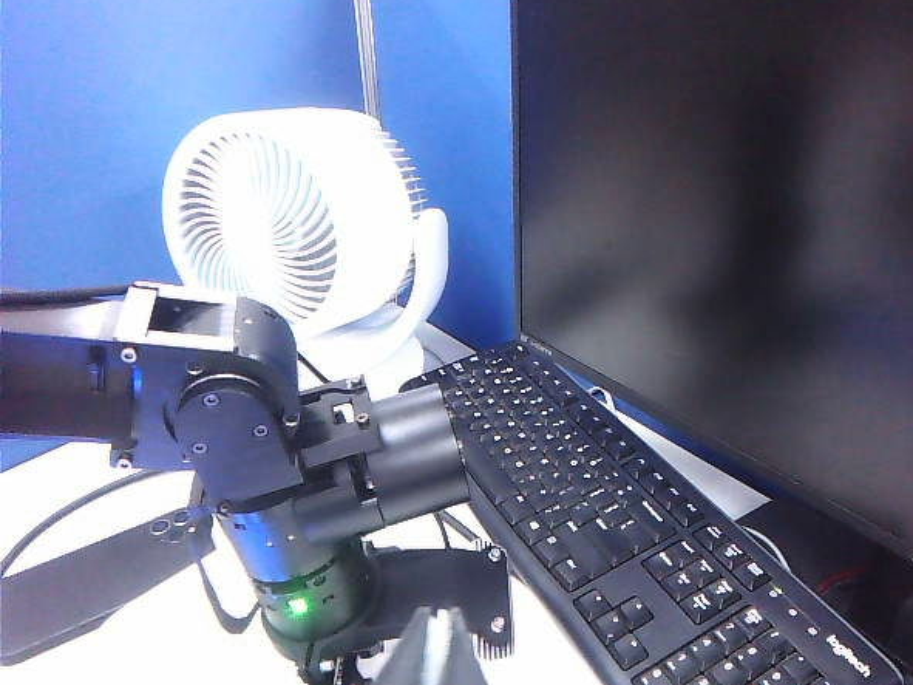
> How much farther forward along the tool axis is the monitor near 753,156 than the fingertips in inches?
About 10.9 inches along the axis.
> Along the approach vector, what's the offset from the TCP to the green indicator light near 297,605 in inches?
That'd be 5.8 inches.
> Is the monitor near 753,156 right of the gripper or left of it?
Right.
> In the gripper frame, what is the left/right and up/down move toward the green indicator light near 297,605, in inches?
The gripper should go 3.4 inches to the left and 7.3 inches down.
